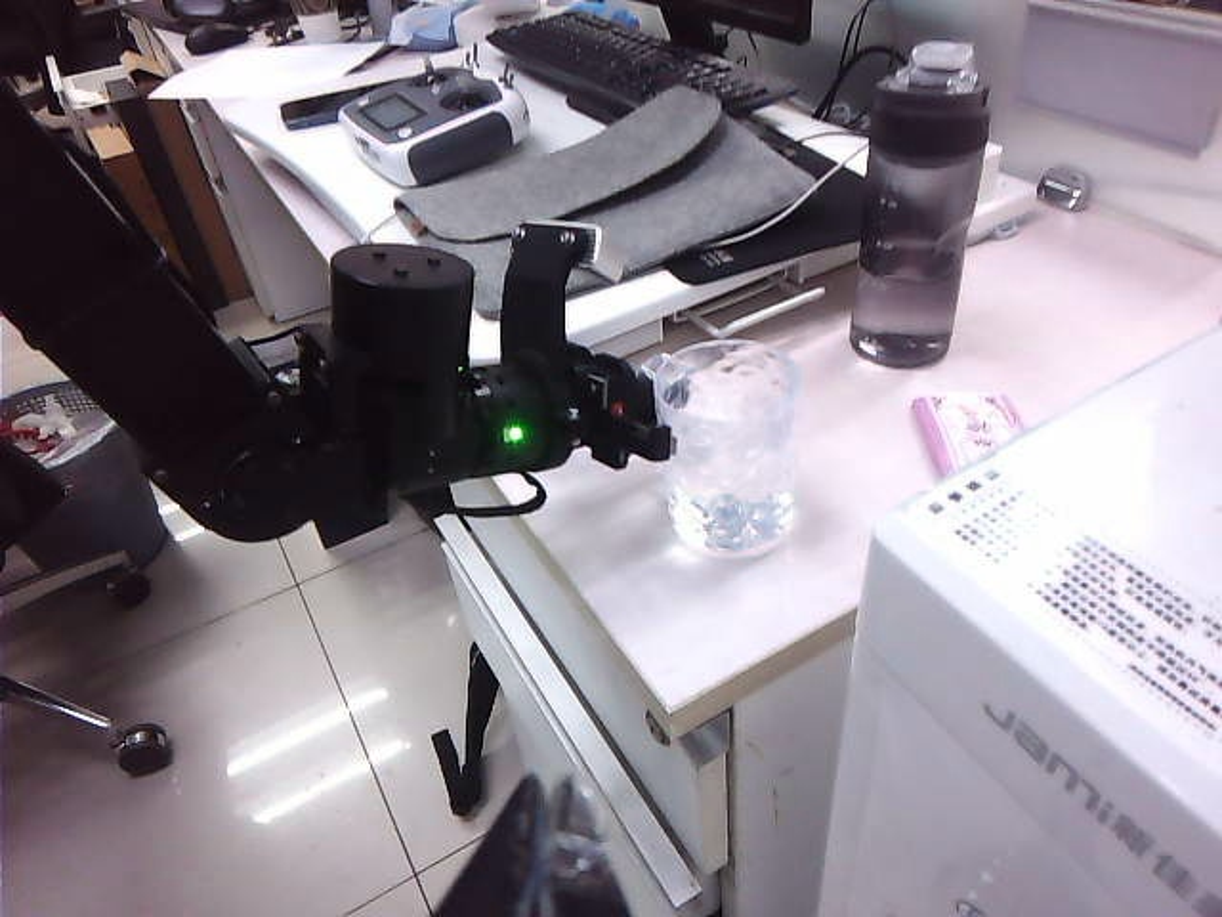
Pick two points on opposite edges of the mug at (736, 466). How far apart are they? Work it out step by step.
Physical span ≈ 12.0 cm
Endpoints: (718, 341), (749, 555)
Apparent span = √((749 - 718)² + (555 - 341)²) = 216 px
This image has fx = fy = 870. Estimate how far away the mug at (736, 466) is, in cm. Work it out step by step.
Depth = focal length × physical span / apparent span = 870 × 12.0 / 216 = 48.3 cm
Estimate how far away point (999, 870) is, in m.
0.220
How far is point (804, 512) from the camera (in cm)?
51.2
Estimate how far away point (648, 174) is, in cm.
70.2
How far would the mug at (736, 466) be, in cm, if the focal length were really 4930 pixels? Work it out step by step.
Depth = focal length × physical span / apparent span = 4930 × 12.0 / 216 = 273.9 cm
